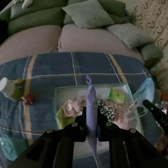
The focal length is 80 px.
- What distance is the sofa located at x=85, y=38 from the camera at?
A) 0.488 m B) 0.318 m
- A)
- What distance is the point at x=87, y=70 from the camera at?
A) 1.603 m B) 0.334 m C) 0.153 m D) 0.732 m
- B)
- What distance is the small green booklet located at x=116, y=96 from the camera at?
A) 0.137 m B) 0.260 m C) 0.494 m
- B)
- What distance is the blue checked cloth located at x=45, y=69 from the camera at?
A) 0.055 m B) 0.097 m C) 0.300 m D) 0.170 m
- C)
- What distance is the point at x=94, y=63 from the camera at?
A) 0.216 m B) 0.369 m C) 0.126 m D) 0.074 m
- B)
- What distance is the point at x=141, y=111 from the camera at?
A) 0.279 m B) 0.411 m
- A)
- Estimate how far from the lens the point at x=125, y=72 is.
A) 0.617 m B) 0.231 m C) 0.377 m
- C)
